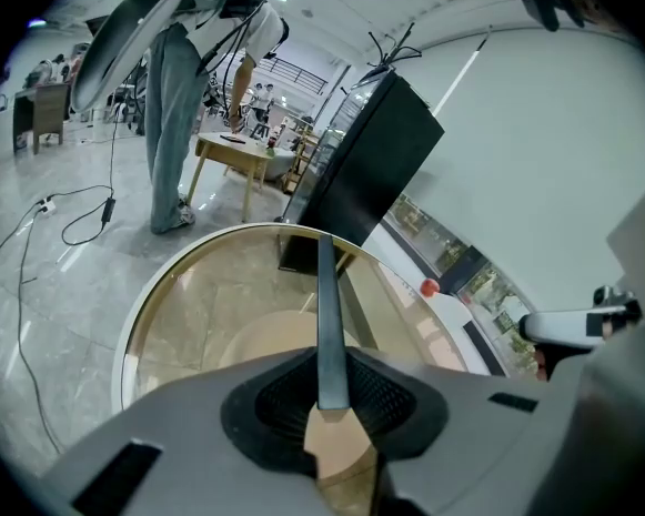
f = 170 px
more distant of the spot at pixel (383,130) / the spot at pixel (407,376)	the spot at pixel (383,130)
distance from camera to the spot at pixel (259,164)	93.3 cm
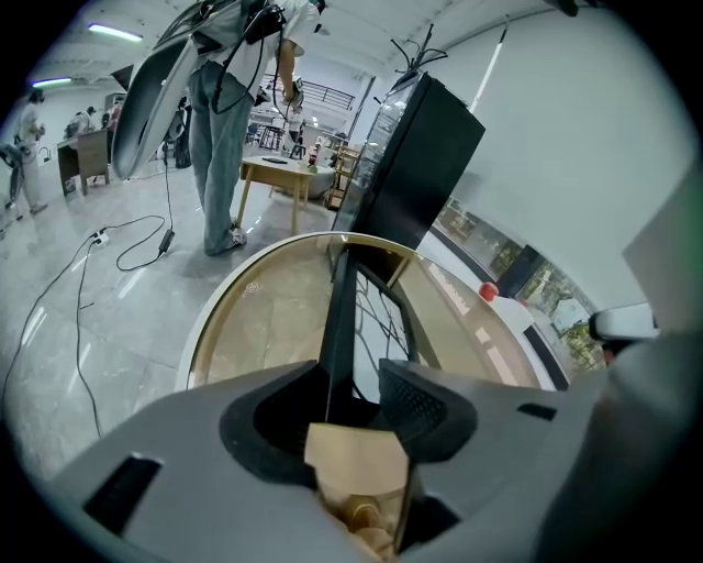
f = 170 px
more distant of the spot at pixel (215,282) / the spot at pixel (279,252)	the spot at pixel (215,282)
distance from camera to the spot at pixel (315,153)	112.0 cm
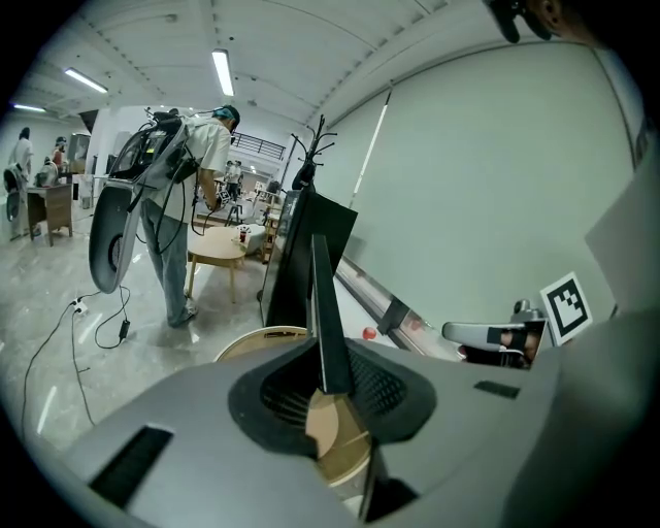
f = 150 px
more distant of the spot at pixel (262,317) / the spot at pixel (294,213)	the spot at pixel (262,317)
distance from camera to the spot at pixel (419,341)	88.0 cm
